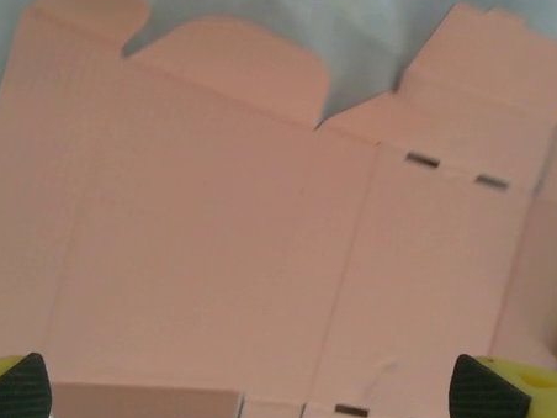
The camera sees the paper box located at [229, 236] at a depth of 23.5 cm.
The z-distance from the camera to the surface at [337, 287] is 27.0 cm.
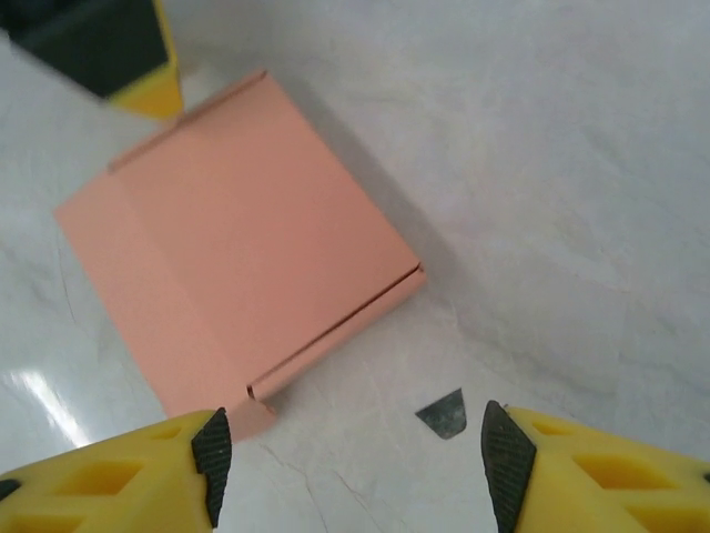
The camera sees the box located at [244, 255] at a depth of 21.8 cm.
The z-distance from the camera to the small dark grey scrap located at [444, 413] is 23.4 cm.
